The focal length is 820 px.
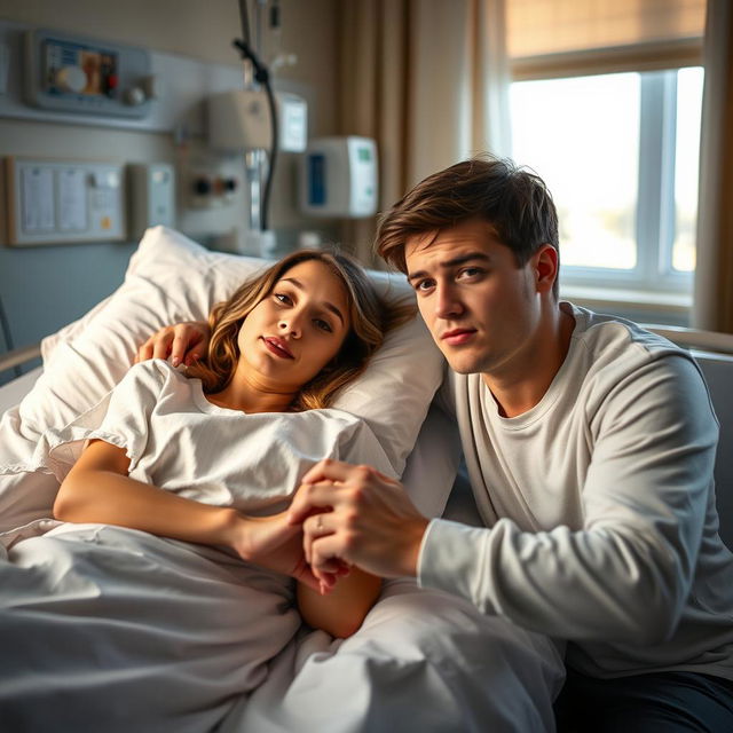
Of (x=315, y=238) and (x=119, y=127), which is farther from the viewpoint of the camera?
(x=315, y=238)

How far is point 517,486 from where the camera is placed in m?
1.37

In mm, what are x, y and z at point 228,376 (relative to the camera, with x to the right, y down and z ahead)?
(-280, 20, 1653)

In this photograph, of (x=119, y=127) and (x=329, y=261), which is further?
(x=119, y=127)

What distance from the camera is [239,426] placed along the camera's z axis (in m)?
1.39

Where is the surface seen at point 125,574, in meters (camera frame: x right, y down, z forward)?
(-0.34, 0.29, 1.15)

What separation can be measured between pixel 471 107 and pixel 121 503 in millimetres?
2334

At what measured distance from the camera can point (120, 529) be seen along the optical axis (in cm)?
124

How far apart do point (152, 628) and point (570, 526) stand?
2.13 feet

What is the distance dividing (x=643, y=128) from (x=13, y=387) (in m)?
2.40

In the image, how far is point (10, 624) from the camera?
39.3 inches

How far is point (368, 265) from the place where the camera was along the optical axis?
342 cm

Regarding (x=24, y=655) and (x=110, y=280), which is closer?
(x=24, y=655)

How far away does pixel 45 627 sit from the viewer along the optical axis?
1.02m

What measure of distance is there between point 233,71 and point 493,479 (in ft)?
7.10

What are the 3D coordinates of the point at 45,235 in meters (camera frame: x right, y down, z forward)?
(-0.95, -0.39, 2.41)

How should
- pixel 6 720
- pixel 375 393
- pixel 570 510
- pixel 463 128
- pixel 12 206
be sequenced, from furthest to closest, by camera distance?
1. pixel 463 128
2. pixel 12 206
3. pixel 375 393
4. pixel 570 510
5. pixel 6 720

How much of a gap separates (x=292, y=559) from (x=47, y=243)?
5.32ft

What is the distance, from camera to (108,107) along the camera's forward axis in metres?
2.50

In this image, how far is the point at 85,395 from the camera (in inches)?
64.4

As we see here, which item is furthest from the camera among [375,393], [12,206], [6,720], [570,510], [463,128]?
[463,128]

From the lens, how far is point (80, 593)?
108 cm

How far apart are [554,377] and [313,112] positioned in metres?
2.40
